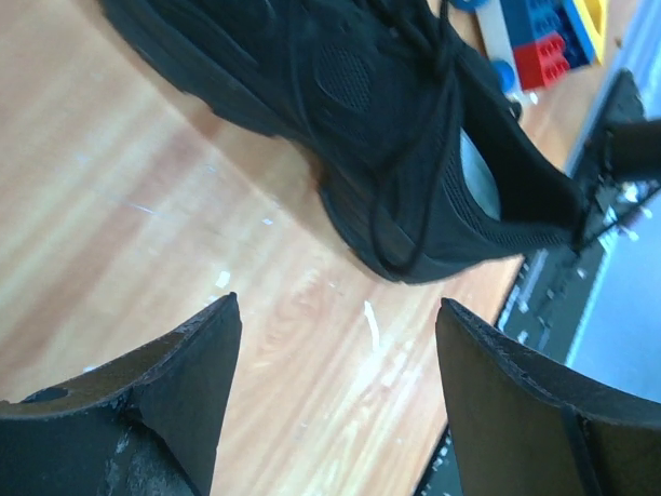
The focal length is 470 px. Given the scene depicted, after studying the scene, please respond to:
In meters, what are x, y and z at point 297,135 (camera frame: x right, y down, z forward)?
(-0.016, -0.053, 0.222)

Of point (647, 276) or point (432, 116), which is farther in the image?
point (647, 276)

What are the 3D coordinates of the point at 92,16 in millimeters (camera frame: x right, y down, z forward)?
(-99, -97, 196)

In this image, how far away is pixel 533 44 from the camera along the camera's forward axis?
12.49 inches

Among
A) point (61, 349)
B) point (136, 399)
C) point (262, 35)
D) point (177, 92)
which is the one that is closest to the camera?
point (136, 399)

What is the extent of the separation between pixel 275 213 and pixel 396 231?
66 mm

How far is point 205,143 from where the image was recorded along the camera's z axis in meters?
0.228

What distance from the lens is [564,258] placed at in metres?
0.438

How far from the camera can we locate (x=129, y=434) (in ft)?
0.229

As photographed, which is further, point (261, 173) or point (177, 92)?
point (261, 173)

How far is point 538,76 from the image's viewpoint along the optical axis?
324 mm

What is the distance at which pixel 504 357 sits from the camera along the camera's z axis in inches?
3.72

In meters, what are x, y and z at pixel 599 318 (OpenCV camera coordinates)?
(0.291, 0.076, 0.493)

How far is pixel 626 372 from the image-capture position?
0.542 meters

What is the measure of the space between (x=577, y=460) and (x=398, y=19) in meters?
0.168

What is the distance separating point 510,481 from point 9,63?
215 mm

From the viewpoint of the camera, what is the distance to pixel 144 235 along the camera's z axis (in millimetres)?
213

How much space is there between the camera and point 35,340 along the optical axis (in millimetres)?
189

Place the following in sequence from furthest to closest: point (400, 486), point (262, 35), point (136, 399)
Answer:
point (400, 486)
point (262, 35)
point (136, 399)

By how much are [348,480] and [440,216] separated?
0.182 metres

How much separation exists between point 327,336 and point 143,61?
172mm

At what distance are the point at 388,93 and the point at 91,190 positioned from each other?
0.427 ft

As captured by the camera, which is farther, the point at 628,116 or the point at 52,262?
the point at 628,116
